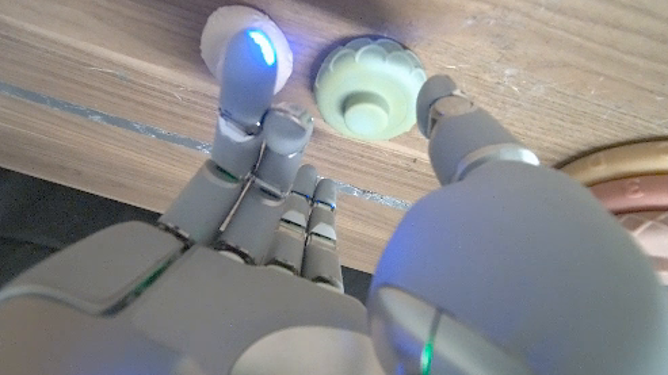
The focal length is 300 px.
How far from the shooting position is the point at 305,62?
0.17 meters

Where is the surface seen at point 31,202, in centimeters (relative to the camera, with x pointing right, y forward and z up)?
(-50.8, 45.3, -2.3)

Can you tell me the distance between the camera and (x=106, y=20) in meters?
0.17

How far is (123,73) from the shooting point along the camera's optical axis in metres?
0.20

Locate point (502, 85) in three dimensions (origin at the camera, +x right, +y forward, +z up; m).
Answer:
(0.087, 0.169, 0.049)

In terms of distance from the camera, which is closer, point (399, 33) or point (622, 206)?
point (399, 33)

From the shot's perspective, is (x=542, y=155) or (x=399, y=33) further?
(x=542, y=155)

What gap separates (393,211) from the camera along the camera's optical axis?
315mm

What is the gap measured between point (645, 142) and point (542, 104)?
0.06 m

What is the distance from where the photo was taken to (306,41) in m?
0.16

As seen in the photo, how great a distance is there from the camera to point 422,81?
15.7cm

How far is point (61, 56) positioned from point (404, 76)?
235 mm

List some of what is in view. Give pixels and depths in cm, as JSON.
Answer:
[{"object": "green disc", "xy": [369, 87], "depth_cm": 15.8}]

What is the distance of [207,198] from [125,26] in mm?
146

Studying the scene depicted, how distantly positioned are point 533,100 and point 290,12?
0.14 metres

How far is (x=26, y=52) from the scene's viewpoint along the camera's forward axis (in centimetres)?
19.8

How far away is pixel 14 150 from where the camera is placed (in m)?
0.36

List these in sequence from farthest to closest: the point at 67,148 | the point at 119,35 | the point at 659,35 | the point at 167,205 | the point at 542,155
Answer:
the point at 167,205, the point at 67,148, the point at 542,155, the point at 119,35, the point at 659,35
